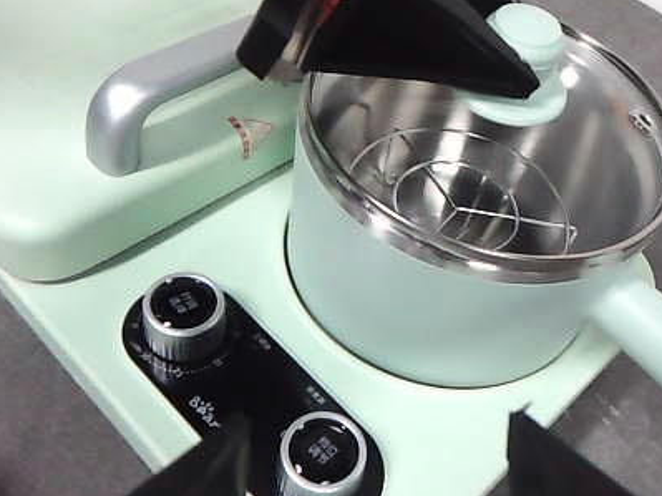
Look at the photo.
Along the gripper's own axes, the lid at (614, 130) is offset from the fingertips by 10.4 cm right, 0.6 cm up and 22.4 cm forward.
